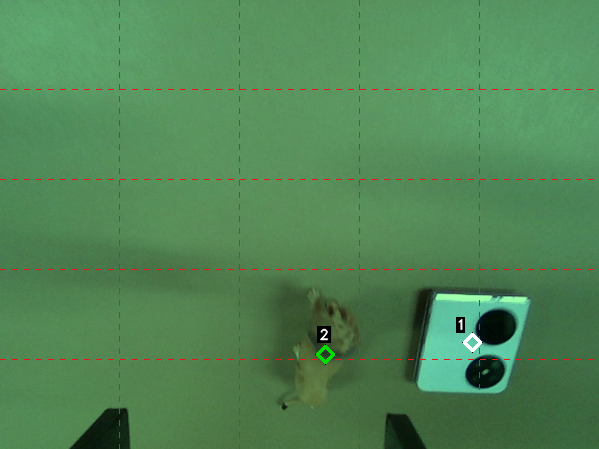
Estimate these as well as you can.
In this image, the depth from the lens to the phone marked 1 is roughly 32 cm.
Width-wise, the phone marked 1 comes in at 7 cm.
